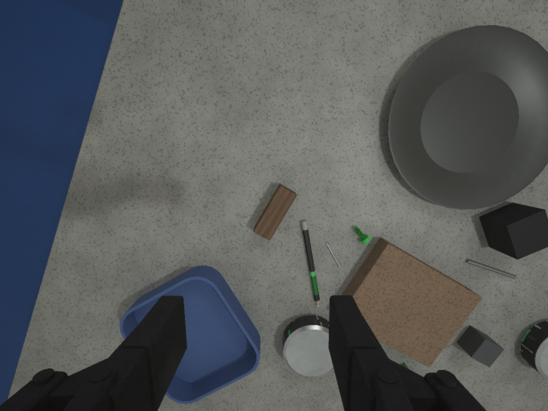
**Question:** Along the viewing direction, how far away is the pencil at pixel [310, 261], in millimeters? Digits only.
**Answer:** 421

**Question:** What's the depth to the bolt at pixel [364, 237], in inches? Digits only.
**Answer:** 16.3

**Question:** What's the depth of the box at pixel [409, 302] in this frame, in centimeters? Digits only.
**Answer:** 41.0

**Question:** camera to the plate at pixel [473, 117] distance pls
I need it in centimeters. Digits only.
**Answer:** 39.0

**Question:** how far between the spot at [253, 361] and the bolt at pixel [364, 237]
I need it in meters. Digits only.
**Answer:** 0.246

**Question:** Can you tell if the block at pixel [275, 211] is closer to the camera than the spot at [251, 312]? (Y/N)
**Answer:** Y

